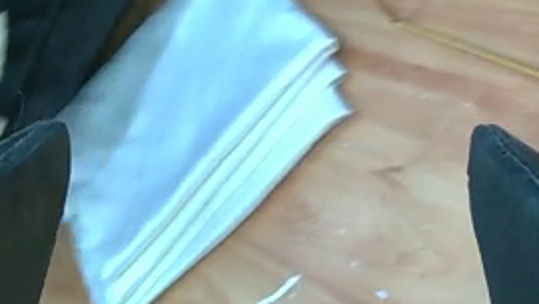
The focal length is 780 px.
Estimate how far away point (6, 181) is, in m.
0.118
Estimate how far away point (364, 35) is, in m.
0.522
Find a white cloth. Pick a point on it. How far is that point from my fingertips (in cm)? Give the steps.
Where the fingertips would meet: pixel (265, 143), depth ≈ 14.9 cm
White cloth: pixel (218, 95), depth ≈ 55.2 cm
Forward = object depth − fingertip depth = 55.2 − 14.9 = 40.3 cm
Right of the fingertips ≈ -5.1 cm
Down from the fingertips ≈ 1.9 cm
Straight-line distance = √(forward² + right² + down²) = √(40.3² + (-5.1)² + 1.9²) = 40.7 cm
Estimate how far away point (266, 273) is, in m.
0.487
